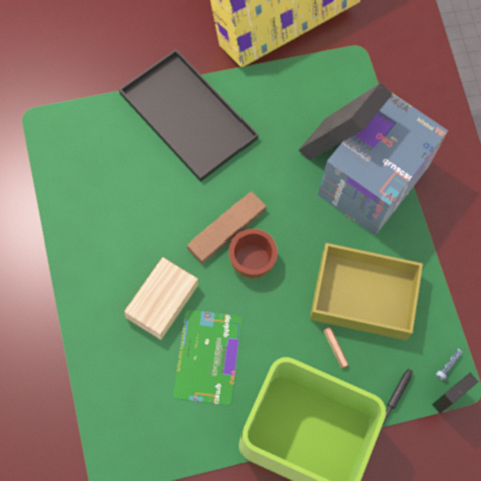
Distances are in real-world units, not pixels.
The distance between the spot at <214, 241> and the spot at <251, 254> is 1.5 inches.
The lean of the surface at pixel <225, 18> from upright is 0°.
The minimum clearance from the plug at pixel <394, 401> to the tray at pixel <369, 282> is 1.1 inches.
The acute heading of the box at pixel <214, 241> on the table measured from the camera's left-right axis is 43°.
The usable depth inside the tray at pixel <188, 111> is 0.3 inches.
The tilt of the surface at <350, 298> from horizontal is 0°.
